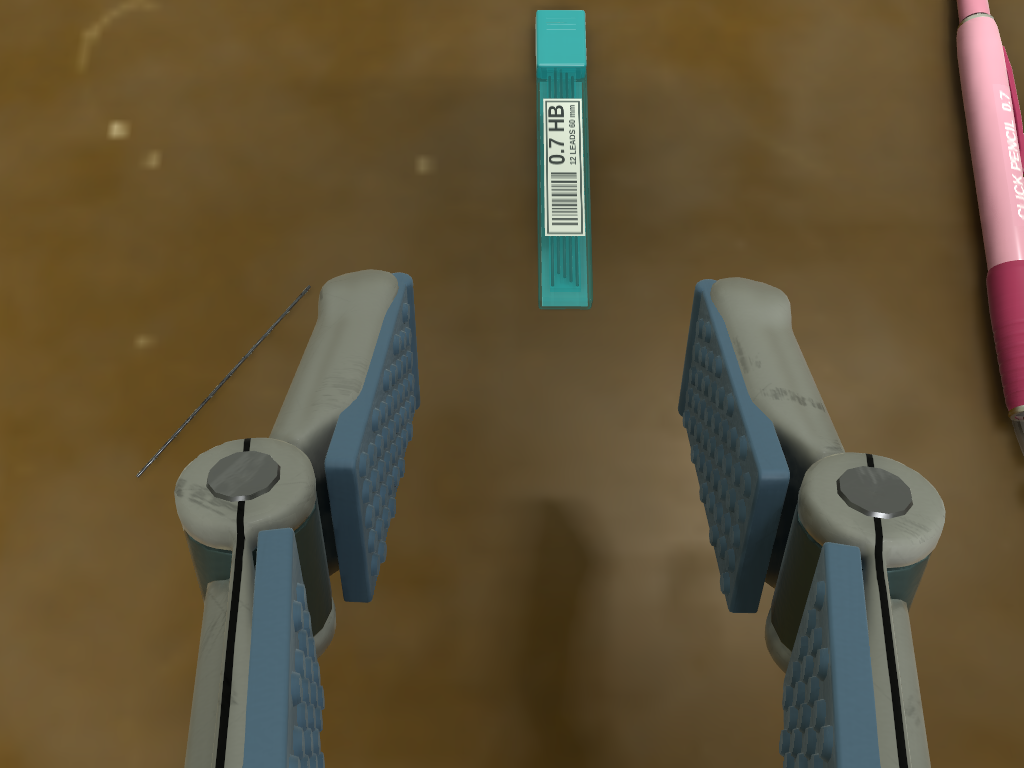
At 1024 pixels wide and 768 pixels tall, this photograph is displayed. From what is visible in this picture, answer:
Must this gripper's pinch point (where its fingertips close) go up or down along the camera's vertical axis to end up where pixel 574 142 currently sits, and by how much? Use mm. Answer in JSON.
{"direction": "up", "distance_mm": 62}

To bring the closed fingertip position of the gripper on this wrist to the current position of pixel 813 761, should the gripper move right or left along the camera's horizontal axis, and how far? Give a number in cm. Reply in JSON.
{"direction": "right", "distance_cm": 2.1}

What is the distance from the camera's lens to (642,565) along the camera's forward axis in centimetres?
21.0

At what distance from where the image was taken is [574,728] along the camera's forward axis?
19.9 cm

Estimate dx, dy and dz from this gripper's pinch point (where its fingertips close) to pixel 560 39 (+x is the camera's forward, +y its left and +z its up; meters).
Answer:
(0.110, -0.007, 0.092)

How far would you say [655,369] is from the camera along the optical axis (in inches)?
8.83

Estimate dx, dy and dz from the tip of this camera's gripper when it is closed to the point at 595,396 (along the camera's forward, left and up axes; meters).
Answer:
(0.086, -0.014, -0.001)

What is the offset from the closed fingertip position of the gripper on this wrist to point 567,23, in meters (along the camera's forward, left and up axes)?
(0.112, -0.009, 0.097)

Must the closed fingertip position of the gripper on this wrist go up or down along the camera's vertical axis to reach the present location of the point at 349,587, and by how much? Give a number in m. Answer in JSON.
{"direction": "down", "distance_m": 0.024}

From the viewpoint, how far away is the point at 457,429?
22.0cm

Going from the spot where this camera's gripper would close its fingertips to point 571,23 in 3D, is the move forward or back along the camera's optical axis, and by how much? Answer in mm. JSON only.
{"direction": "forward", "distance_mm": 112}

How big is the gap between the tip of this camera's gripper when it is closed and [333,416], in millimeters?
36

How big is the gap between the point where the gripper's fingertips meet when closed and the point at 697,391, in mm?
22

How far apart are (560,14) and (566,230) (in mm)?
64

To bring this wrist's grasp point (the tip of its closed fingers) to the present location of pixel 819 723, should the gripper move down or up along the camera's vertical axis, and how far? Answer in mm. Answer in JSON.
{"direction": "down", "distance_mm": 29}

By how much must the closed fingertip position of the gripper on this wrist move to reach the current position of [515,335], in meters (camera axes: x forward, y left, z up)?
(0.091, 0.005, 0.013)

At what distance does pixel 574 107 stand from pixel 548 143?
0.013 metres

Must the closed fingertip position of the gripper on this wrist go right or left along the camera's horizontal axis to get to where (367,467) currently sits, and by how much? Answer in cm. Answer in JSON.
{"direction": "left", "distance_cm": 2.3}

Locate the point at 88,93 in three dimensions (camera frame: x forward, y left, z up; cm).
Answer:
(24.8, 11.2, 7.7)
